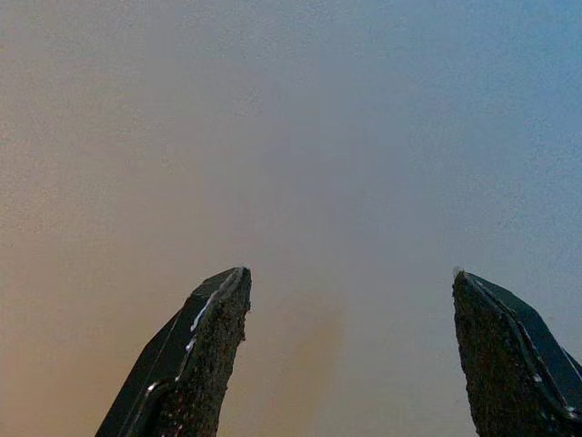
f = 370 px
Find the depth of point x=225, y=364. A rough figure will do. Reply in plain English.
The camera's distance to point x=225, y=364 comes out to 9 cm.
Measure point x=190, y=299 to point x=212, y=20, straight line. A rough figure will do. Reply in plain English.
Measured in 3D, the distance from point x=190, y=299 to point x=212, y=20 is 12 cm.
Estimate depth: point x=212, y=20. A rough figure will do. Reply in plain English.
From the lens, point x=212, y=20 is about 15 cm away.
I want to know how far point x=297, y=72 is from the camera. A rough figure will do. Reply in plain English.
Point x=297, y=72 is at a depth of 16 cm.
What depth would a depth sensor at the camera report for point x=190, y=299? A rough figure will do. Reply in plain English.
The estimated depth of point x=190, y=299 from the camera is 8 cm.
